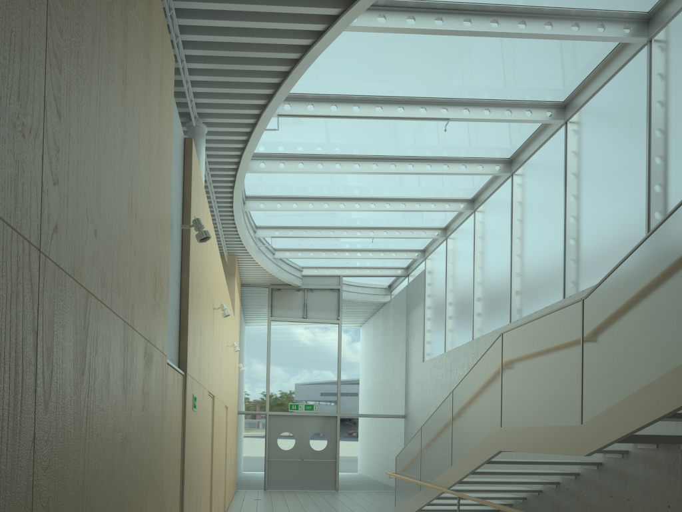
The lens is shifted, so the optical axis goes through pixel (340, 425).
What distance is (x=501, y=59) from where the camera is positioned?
22.0 ft

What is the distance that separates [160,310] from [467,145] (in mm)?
7129

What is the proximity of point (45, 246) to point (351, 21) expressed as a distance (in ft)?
15.7

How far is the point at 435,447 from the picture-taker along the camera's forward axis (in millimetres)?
8185

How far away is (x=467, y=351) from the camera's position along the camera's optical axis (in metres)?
11.3

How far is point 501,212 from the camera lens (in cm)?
991

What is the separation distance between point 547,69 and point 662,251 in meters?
4.70

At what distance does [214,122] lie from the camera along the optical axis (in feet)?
22.9

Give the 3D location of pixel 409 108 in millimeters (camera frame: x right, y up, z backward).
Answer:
(908, 4214, -7525)

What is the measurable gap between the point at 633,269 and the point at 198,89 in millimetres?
4952

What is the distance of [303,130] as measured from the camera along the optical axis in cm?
815

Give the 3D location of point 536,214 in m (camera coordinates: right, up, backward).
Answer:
(2.98, 3.22, -8.64)

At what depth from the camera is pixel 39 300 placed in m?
1.66

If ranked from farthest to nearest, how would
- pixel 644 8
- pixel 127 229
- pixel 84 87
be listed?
pixel 644 8, pixel 127 229, pixel 84 87

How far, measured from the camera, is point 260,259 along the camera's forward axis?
1291 centimetres

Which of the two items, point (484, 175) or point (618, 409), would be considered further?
point (484, 175)

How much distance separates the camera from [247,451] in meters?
15.6

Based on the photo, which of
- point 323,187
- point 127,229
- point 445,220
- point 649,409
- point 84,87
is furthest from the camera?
point 445,220

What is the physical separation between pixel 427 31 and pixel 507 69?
1.63m

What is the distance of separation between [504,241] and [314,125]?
3.80 meters

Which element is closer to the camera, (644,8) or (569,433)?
(569,433)

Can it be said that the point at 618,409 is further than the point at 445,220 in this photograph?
No

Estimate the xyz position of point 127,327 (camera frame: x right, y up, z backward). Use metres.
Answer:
(-1.03, 0.47, -2.73)
